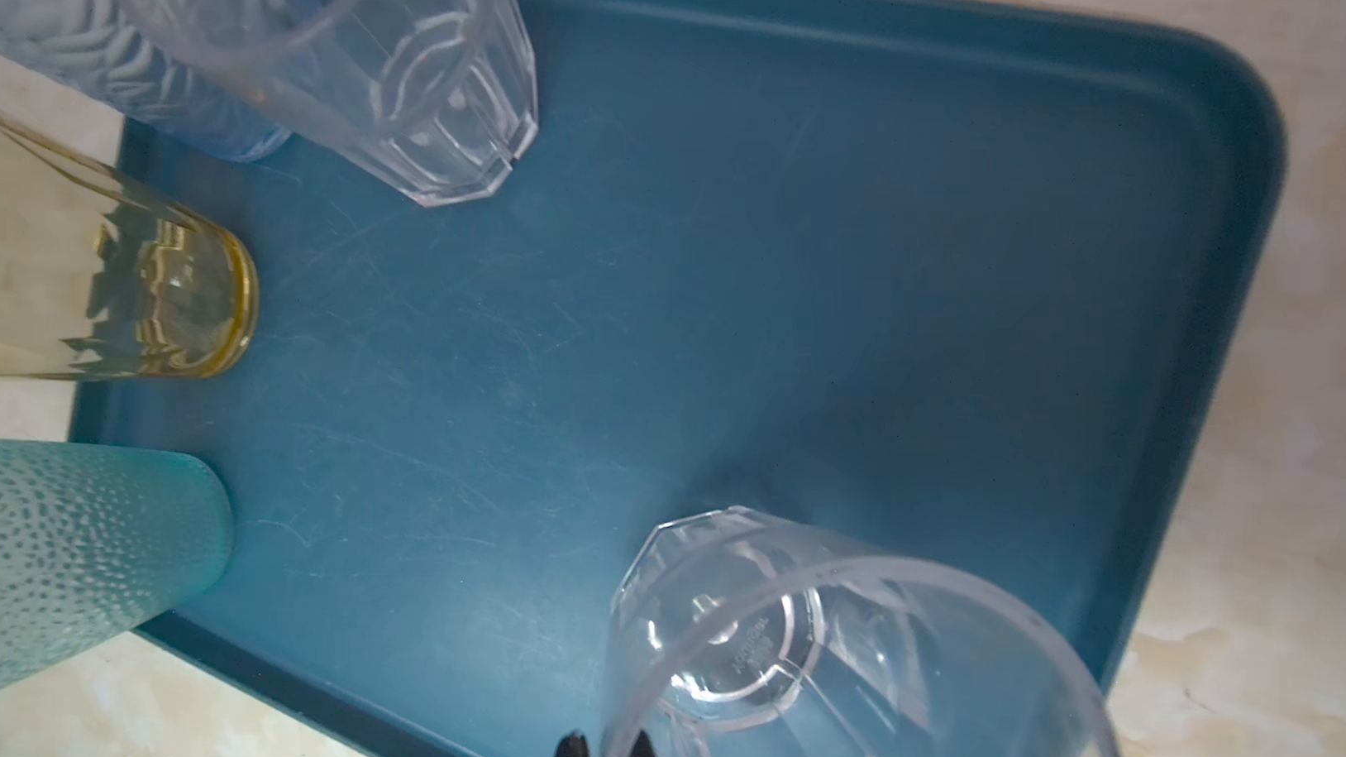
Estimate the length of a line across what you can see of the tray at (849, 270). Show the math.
Physical span ~ 30.7 cm
Edge pixels: (248, 353), (1184, 468)
Span in the image = sqrt((1184 - 248)**2 + (468 - 353)**2) = 943 px
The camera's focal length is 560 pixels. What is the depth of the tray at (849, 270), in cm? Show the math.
Distance from the camera = focal length * physical span / span in the image = 560 * 30.7 / 943 = 18.2 cm
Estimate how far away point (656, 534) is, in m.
0.186
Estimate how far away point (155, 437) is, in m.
0.240
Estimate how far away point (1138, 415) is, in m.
0.154
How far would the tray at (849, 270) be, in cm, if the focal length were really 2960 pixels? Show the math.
Distance from the camera = focal length * physical span / span in the image = 2960 * 30.7 / 943 = 96.4 cm
